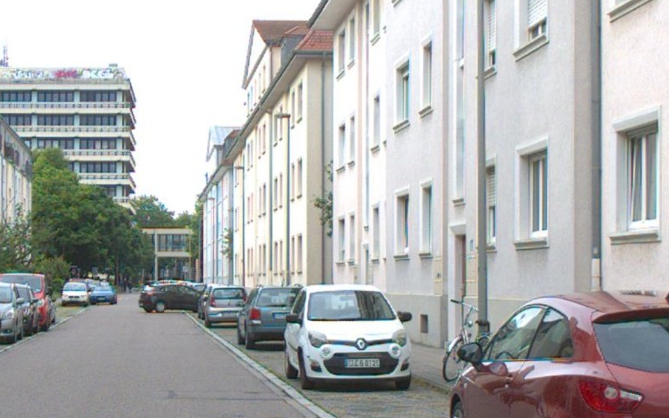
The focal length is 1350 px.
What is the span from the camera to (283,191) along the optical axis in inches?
2513

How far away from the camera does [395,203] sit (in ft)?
114

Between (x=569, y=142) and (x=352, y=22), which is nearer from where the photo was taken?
(x=569, y=142)

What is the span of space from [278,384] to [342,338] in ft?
5.89

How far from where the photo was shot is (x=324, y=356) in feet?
64.0

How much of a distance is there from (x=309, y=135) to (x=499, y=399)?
4584cm

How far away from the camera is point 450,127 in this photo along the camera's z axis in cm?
2929

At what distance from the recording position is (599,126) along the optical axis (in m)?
20.5

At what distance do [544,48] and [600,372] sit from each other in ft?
47.9

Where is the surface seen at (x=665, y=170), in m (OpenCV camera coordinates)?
(4.26, -0.46, 18.17)

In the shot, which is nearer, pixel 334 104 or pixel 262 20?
pixel 334 104

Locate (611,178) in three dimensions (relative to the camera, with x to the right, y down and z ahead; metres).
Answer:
(3.96, -0.40, 20.08)

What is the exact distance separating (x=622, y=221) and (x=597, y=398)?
40.3 ft

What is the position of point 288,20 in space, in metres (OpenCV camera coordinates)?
(-2.72, -10.28, 78.13)

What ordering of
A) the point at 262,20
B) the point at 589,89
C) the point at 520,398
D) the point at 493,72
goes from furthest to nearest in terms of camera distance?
the point at 262,20 → the point at 493,72 → the point at 589,89 → the point at 520,398

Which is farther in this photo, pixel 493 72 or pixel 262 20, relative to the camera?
pixel 262 20

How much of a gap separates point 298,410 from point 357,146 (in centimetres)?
2741

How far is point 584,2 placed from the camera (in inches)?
813

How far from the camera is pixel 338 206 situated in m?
47.6

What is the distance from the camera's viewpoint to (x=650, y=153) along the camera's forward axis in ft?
63.8

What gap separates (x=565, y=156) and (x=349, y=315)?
4019mm

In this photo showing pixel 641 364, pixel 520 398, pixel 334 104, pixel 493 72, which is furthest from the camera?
pixel 334 104

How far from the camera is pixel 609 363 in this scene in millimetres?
8058
